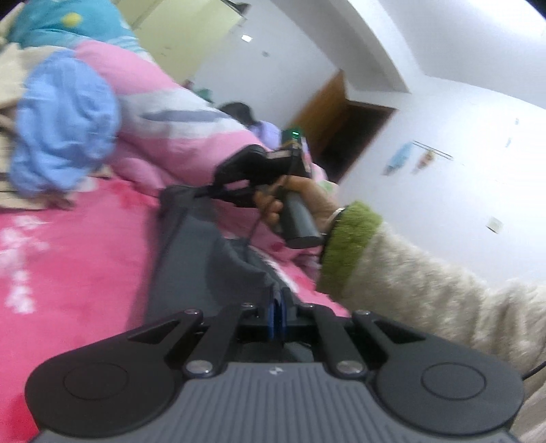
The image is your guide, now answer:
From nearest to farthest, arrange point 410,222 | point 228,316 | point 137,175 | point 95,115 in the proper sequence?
point 228,316 → point 95,115 → point 137,175 → point 410,222

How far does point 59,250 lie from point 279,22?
3.803m

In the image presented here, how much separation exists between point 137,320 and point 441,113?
2766 mm

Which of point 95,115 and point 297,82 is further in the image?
point 297,82

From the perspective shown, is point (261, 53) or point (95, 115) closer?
point (95, 115)

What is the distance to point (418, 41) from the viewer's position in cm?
205.4

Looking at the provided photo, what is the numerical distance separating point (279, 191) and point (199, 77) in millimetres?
3168

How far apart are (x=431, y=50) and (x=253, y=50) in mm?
2287

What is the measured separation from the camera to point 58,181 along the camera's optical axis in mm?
251

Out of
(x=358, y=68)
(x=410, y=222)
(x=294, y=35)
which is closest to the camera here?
(x=410, y=222)

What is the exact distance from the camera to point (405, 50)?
7.530ft

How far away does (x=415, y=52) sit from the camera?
2.262 metres

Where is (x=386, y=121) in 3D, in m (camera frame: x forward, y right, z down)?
(2.401, 1.232, -1.238)

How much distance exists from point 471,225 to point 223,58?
322.8 centimetres

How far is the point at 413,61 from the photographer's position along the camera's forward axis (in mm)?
2382

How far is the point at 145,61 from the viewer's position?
0.495 metres

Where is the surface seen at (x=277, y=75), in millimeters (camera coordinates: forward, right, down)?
(3001, 51, -2172)

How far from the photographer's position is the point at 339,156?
270.3 cm

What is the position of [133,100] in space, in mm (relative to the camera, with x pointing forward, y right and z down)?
(440, -308, -294)

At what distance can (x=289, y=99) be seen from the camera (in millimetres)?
3223

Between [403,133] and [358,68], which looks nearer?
[403,133]

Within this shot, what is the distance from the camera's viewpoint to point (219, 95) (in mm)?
2895

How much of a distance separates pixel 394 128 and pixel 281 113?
5.415 feet
